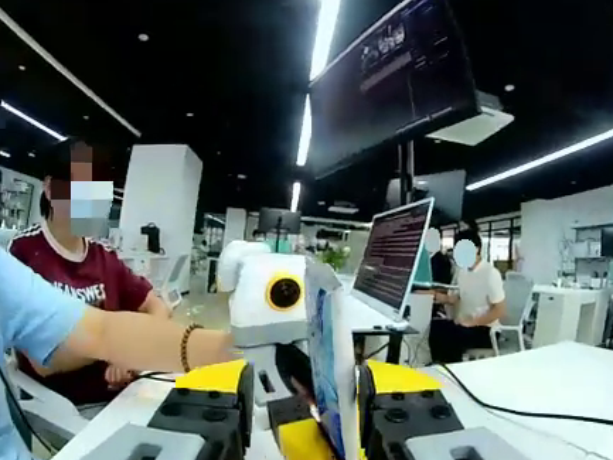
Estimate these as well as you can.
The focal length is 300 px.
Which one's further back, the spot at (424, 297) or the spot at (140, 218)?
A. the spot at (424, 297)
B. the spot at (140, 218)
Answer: B.
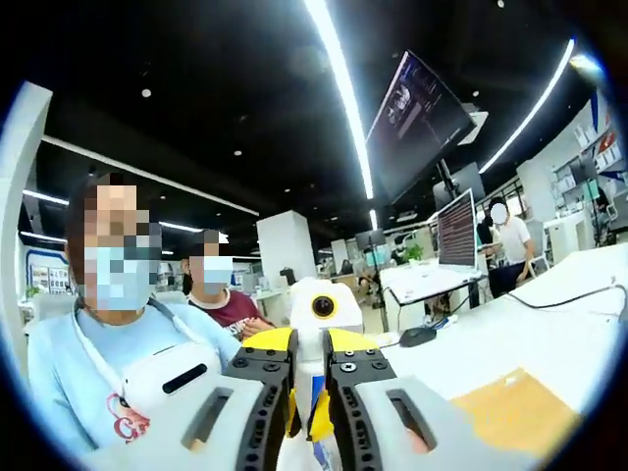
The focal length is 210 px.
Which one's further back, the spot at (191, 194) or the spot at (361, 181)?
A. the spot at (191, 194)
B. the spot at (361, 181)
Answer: B.
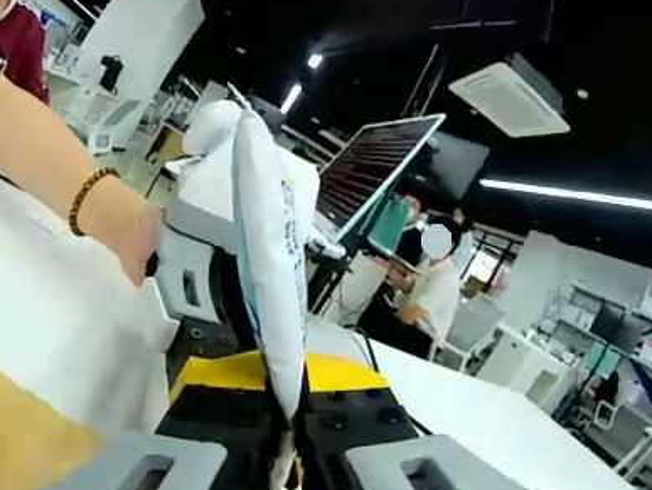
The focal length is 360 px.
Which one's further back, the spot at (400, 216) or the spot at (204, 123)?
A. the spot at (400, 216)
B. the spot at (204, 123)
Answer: A.
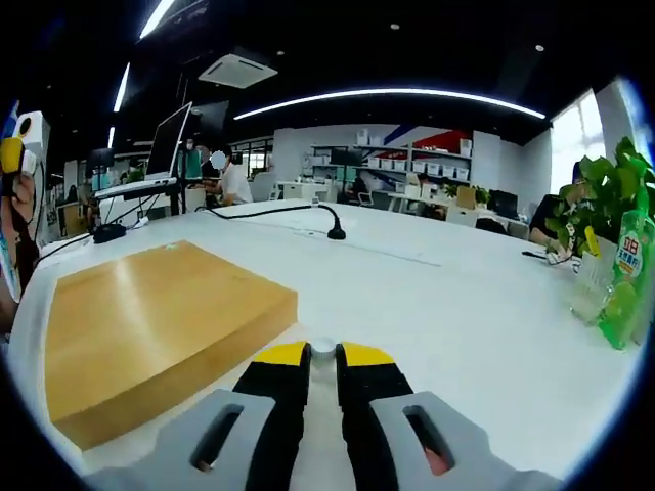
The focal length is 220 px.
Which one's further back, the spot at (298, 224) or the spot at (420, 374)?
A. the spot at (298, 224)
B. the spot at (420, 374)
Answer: A.
